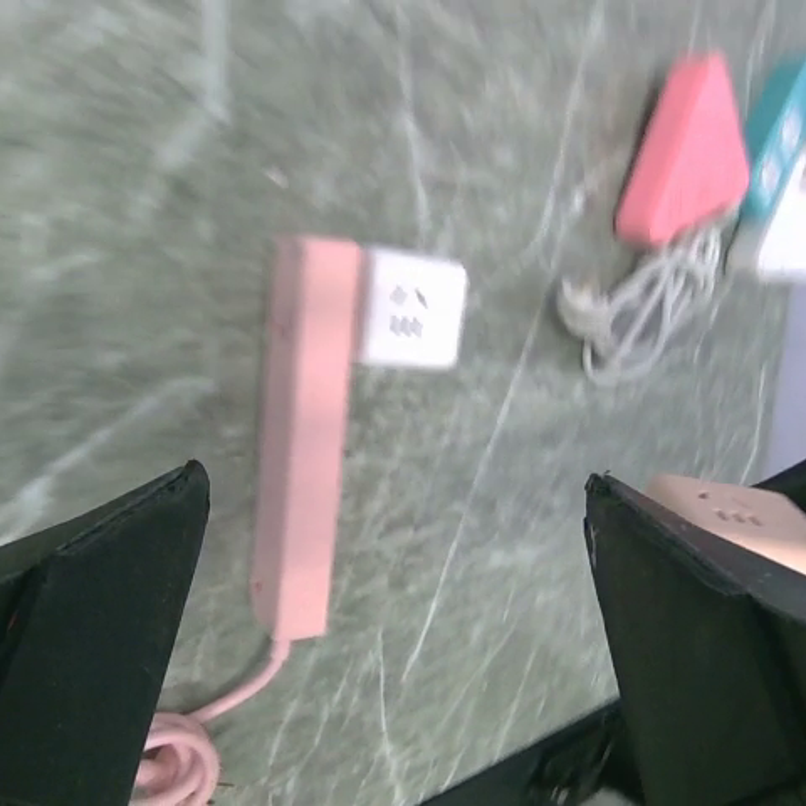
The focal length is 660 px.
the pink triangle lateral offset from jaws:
20 cm right
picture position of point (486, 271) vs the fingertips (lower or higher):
higher
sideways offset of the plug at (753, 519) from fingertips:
13 cm right
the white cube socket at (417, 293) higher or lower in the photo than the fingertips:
higher
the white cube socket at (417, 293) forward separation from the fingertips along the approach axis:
17 cm
